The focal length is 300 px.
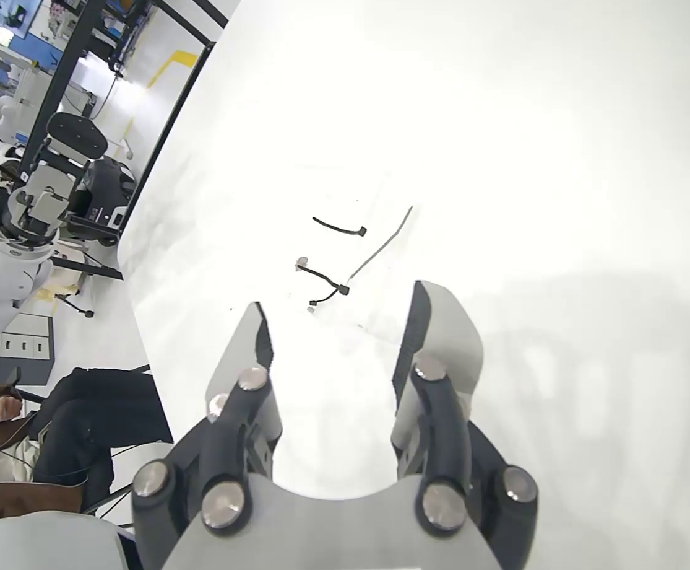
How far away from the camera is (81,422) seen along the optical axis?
2.664 feet

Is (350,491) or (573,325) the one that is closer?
(573,325)

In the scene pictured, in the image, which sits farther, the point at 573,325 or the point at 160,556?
the point at 573,325

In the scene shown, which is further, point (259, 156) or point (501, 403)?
point (259, 156)

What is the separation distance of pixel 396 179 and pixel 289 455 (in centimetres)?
21.2

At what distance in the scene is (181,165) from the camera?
1.381ft

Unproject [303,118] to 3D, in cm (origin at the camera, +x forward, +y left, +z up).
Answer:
(28.0, 4.1, 16.0)

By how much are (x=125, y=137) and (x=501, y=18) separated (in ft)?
10.82

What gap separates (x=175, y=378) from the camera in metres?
0.33

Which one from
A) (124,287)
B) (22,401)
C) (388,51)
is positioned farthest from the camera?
(124,287)

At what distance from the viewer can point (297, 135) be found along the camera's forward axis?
0.921 feet

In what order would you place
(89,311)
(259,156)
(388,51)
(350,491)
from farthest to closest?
1. (89,311)
2. (259,156)
3. (388,51)
4. (350,491)

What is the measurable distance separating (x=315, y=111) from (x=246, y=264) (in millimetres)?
158

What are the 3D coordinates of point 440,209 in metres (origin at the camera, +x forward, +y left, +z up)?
(0.185, -0.059, 0.047)

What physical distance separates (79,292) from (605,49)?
3117 millimetres

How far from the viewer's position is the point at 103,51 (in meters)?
2.97

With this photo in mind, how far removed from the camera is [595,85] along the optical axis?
0.15m

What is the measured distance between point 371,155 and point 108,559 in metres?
0.62

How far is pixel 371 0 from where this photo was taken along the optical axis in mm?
260

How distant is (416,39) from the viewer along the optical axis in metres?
0.22

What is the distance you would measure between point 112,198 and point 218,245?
195.7cm

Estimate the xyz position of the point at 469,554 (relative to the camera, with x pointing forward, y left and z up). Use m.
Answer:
(0.053, -0.023, -0.050)

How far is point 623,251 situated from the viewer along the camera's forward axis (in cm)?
13.0
